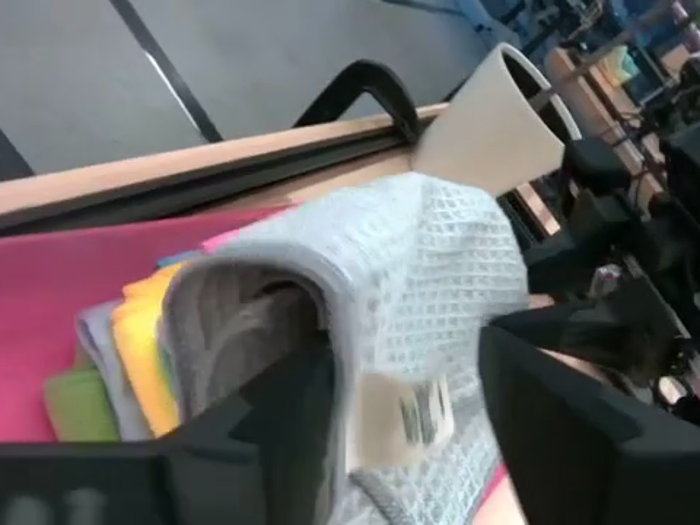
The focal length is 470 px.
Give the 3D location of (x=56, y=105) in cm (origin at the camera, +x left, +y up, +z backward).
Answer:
(73.7, 39.3, -119.2)

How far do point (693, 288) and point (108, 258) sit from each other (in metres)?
0.262

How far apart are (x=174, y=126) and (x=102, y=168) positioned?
4.132 feet

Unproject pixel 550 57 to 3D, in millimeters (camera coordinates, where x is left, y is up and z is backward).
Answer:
(-714, 729, -1660)

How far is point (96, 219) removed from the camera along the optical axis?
0.240 metres

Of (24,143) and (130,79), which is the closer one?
(24,143)

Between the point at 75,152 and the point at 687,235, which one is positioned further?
the point at 75,152

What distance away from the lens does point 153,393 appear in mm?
193

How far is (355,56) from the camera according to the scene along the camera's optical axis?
242.0cm

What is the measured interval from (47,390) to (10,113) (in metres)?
1.202

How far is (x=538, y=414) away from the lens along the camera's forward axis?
0.076 metres

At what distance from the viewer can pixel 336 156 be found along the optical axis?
0.407m

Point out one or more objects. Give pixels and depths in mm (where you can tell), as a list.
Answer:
- grey towel [428,276]
- stacked microfiber towels [131,358]: 193 mm

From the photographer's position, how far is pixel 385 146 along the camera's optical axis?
18.76 inches

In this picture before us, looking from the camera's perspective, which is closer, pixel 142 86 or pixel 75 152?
pixel 75 152

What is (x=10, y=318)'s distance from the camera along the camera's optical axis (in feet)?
0.636

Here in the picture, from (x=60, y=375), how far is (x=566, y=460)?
20.2 centimetres

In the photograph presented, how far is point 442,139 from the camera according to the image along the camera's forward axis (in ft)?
1.571
